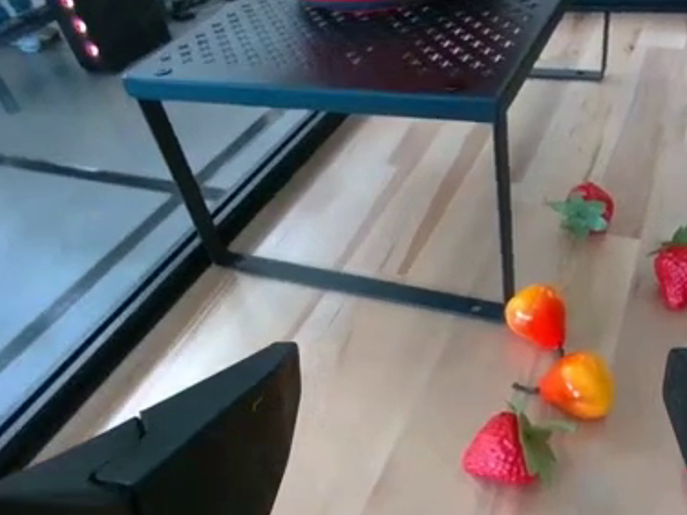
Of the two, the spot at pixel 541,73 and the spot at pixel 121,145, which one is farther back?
The spot at pixel 121,145
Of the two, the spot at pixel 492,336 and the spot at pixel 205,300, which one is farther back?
The spot at pixel 205,300
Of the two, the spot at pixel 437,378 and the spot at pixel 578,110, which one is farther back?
The spot at pixel 578,110
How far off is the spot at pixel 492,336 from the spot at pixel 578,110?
10.3 inches
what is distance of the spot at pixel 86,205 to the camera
89.5 inches
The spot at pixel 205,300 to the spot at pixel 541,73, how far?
14.5 inches
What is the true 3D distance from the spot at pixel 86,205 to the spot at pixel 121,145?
17.1 inches
